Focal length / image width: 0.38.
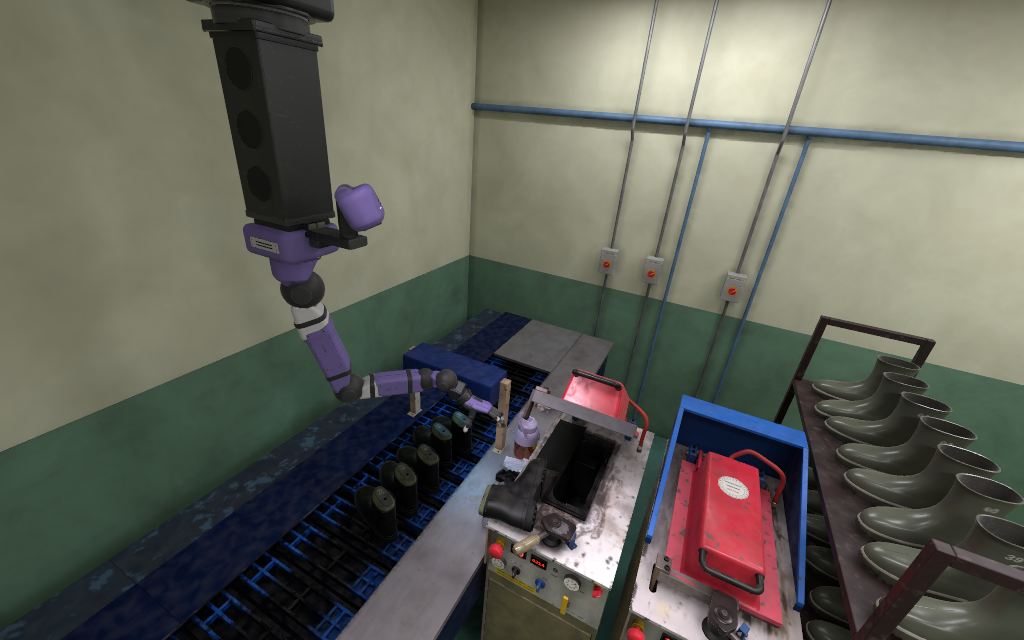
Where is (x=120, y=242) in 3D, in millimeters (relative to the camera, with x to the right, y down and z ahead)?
(-1302, -258, 1362)

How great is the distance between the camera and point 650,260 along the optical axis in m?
2.692

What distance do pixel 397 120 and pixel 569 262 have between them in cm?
147.0

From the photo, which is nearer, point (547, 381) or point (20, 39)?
point (20, 39)

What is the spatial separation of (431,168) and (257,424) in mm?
1805

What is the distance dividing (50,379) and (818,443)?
2.647 metres

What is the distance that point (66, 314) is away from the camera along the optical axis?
129.0 centimetres

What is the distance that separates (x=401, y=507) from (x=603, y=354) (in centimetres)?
170.6

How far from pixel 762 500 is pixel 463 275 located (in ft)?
8.360

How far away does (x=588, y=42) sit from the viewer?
8.112ft

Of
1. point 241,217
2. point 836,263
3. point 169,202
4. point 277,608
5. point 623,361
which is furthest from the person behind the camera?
point 623,361

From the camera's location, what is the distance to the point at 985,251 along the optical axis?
2024 mm

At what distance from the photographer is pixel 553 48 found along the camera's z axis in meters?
2.570

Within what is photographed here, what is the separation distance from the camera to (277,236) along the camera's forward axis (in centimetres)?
101.2

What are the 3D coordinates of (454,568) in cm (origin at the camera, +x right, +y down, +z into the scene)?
(-19.8, 85.8, 141.3)

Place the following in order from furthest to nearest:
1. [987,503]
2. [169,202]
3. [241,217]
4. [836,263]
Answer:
1. [836,263]
2. [241,217]
3. [169,202]
4. [987,503]

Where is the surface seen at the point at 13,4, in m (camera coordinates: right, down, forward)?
(-1.275, -0.807, 1.047)

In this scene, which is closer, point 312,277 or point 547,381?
point 312,277

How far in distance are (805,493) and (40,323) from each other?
2.471 metres

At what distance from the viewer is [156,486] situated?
5.459 ft

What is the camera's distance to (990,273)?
204.4cm

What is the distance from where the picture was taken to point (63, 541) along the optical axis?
1.434 m

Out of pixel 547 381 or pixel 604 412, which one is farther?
pixel 547 381
